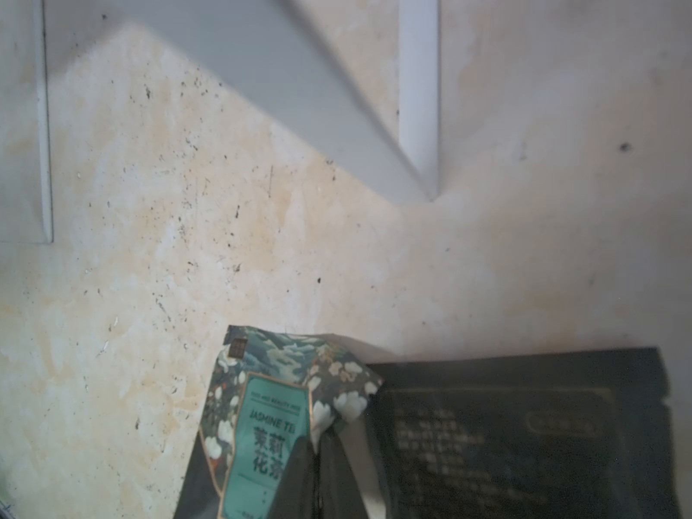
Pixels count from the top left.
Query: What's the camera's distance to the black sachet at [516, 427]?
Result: approx. 7.9 centimetres
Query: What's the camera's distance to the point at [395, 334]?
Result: approx. 9.5 centimetres
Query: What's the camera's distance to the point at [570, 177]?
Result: approx. 7.9 centimetres
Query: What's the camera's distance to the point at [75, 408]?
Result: approx. 19.1 centimetres
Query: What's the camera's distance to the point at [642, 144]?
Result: approx. 7.4 centimetres
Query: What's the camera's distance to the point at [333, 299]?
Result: approx. 10.5 centimetres
